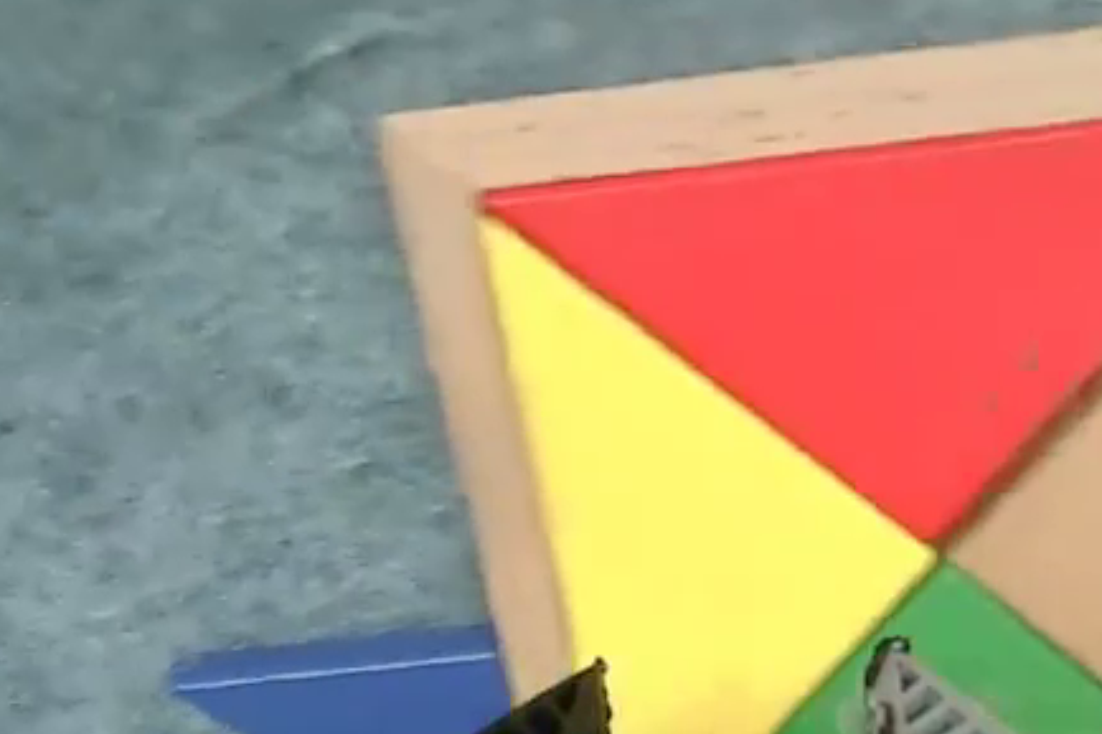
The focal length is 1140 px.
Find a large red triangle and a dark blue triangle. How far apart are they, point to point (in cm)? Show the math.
Large red triangle: at (907, 303), depth ≈ 13.5 cm
Dark blue triangle: at (359, 712), depth ≈ 15.8 cm
Difference in the image plane ≈ 8.8 cm
Depth difference = 15.8 − 13.5 = 2.3 cm
Total distance = √(difference in the image plane² + depth difference²) = √(8.8² + 2.3²) = 9.1 cm
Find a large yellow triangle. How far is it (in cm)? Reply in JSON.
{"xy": [719, 570], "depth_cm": 14.8}
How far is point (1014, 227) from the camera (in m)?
0.13
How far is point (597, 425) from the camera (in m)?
0.14
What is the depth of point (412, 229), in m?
0.13
